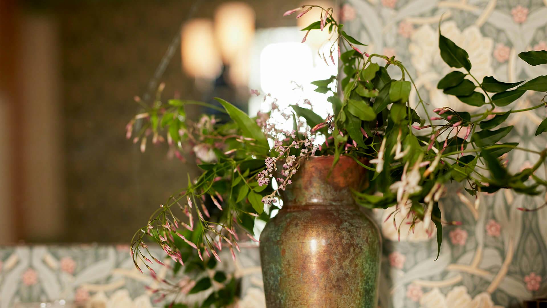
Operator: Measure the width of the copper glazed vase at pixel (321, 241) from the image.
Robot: 14.2cm.
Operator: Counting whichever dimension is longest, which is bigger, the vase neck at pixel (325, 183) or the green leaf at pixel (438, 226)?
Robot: The vase neck.
